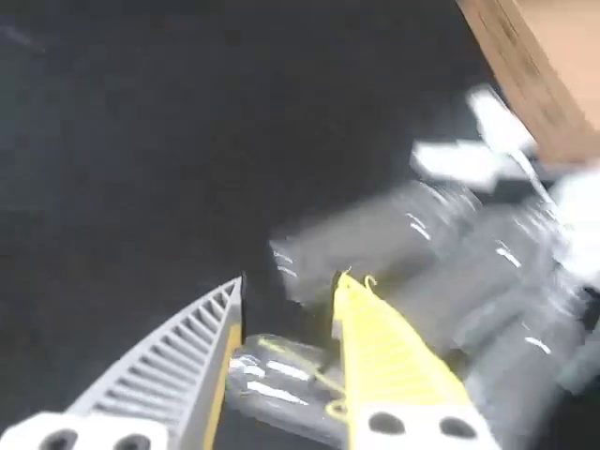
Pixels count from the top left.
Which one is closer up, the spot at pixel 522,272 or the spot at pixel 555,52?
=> spot at pixel 522,272
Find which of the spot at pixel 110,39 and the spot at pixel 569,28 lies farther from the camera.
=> spot at pixel 110,39
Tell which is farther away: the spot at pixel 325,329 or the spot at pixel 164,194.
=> spot at pixel 164,194
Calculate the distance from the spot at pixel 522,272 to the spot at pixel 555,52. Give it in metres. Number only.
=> 0.154
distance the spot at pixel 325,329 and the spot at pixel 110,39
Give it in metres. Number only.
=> 0.281
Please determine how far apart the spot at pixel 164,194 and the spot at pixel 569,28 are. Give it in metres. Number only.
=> 0.298
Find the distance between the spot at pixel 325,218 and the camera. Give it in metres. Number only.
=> 0.266
